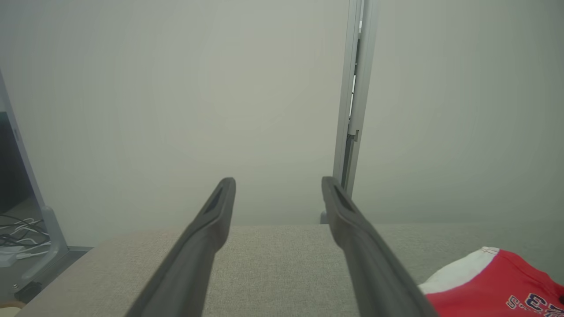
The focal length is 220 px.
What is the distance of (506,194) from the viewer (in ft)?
2.267

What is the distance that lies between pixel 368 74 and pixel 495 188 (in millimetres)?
580

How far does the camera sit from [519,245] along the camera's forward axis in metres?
0.352

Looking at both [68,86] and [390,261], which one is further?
[68,86]

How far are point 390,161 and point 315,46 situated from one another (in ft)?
1.318

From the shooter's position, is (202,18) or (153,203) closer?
(202,18)

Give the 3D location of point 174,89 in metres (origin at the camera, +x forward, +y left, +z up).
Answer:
(0.586, 0.293, 0.213)

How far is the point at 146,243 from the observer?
1.220 ft

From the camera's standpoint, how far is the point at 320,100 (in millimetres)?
598

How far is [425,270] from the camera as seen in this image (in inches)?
11.60

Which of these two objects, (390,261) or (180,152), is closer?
(390,261)

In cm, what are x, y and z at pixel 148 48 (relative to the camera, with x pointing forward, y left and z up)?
(55.0, 34.7, 31.1)

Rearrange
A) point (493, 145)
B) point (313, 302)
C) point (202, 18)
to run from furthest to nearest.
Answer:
point (493, 145) > point (202, 18) > point (313, 302)

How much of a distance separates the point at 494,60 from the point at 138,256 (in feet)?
3.083

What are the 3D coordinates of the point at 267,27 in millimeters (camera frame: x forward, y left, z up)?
(536, 36, 353)

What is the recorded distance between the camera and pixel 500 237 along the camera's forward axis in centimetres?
38.0

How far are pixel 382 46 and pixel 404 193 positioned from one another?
44.7cm

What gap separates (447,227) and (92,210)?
102.3cm

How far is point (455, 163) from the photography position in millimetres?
659

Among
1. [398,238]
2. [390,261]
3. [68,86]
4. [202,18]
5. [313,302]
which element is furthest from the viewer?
[68,86]

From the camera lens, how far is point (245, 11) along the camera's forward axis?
52.4 centimetres

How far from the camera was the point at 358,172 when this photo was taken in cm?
68.0

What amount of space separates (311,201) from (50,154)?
2.768 ft
